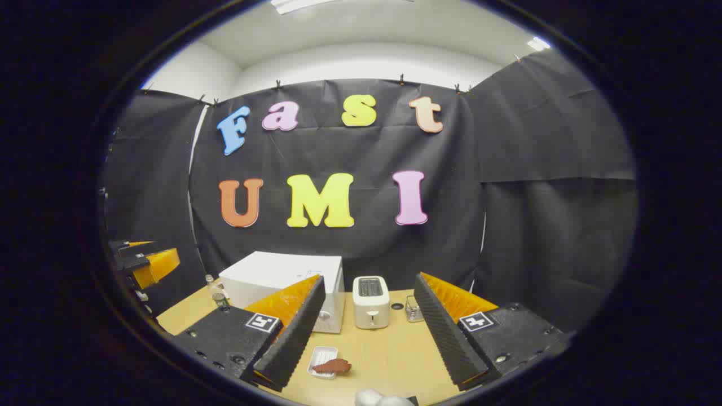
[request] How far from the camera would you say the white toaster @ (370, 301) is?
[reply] roughly 50.5 cm
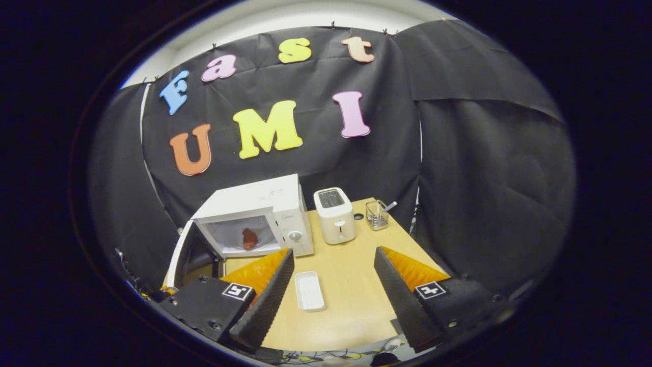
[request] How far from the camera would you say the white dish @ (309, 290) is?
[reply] roughly 39.9 cm
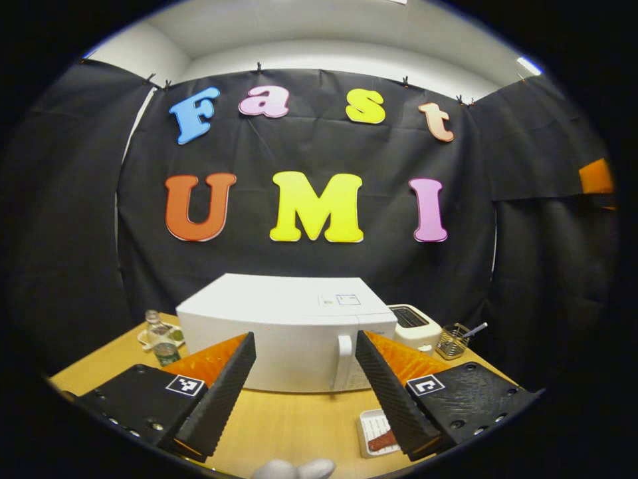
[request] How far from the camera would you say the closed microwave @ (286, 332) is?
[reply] roughly 29.9 cm
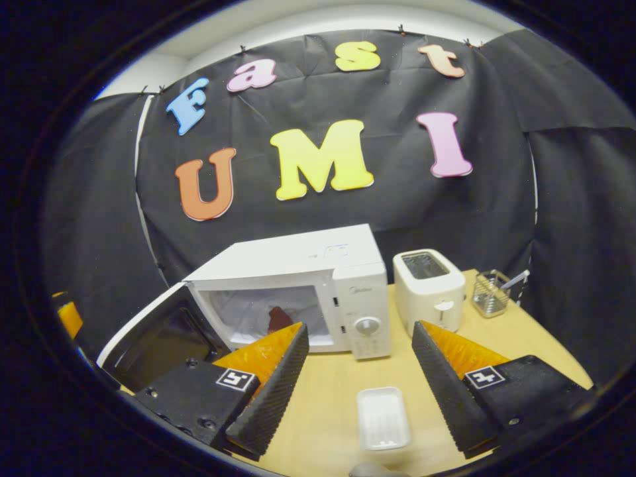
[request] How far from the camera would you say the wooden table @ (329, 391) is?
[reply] roughly 29.9 cm
